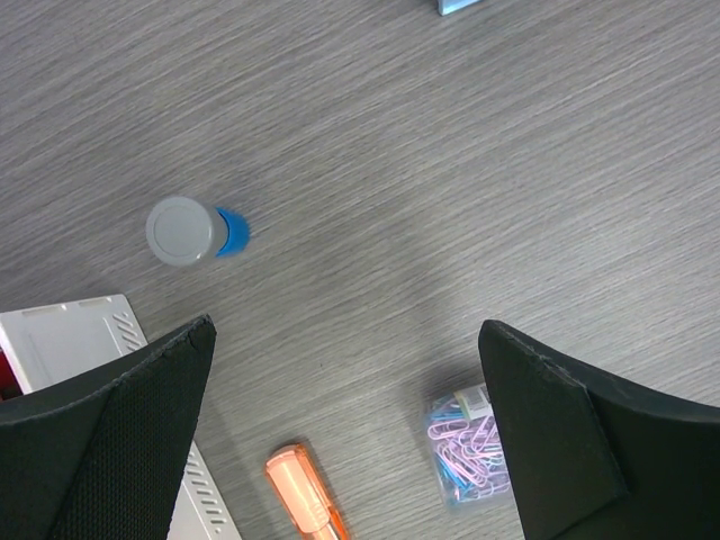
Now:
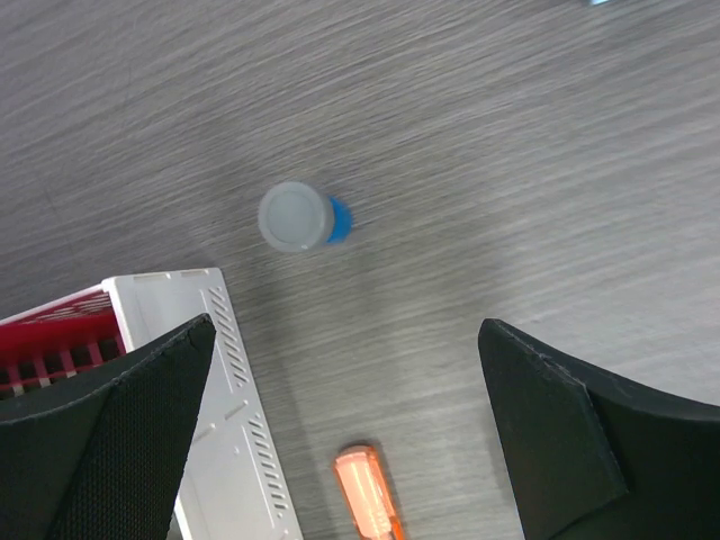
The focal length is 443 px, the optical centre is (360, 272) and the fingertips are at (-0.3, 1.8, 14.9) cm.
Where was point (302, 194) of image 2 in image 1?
[187, 208]
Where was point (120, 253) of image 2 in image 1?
[14, 295]
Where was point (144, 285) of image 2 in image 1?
[36, 320]
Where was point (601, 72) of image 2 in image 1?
[452, 69]
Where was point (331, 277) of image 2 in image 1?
[237, 286]
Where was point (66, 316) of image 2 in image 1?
out of view
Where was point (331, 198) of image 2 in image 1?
[222, 210]
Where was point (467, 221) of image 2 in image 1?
[357, 215]
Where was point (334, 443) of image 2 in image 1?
[264, 448]
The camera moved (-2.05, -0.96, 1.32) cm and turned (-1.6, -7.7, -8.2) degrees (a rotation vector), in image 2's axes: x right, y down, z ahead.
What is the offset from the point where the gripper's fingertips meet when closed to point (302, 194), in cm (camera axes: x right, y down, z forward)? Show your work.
In image 1: (187, 208)
Lens distortion: small
Corrected for the turn = (187, 208) rotated by (1.6, 7.7, 8.2) degrees = (263, 179)
Shift in x = 263 − 302 = -39 px
Pixels from centre = 263 − 360 = -97 px
Depth = (focal length × move right − pixels from centre × move ahead) ÷ shift = (443 × (-2.05) − (-97) × 1.32) ÷ (-39) = (-908.15 − (-128.04)) ÷ (-39) = -780.11 ÷ (-39) = 20.0 cm
Right of the camera = (x − centre x) × depth ÷ focal length = (302 − 360) × 20.0 ÷ 443 = -2.6 cm
Down from the camera = (y − centre y) × depth ÷ focal length = (194 − 272) × 20.0 ÷ 443 = -3.5 cm
Offset = (right, down, depth) − fingertips = (-2.6, -3.5, 20.0) − (-0.3, 1.8, 14.9) = (-2.3, -5.3, 5.1) cm
Between the fingers? no
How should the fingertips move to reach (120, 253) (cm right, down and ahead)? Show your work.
In image 1: (14, 295)
Lens distortion: small, but the shift is too small to rely on once the turn is undone
Depth ≈ 28.9 cm
Right of the camera = (x − centre x) × depth ÷ focal length = (120 − 360) × 28.9 ÷ 443 = -15.7 cm
Down from the camera = (y − centre y) × depth ÷ focal length = (253 − 272) × 28.9 ÷ 443 = -1.2 cm
Offset = (right, down, depth) − fingertips = (-15.7, -1.2, 28.9) − (-0.3, 1.8, 14.9) = (-15.4, -3.0, 14.0) cm
Between the fingers? no
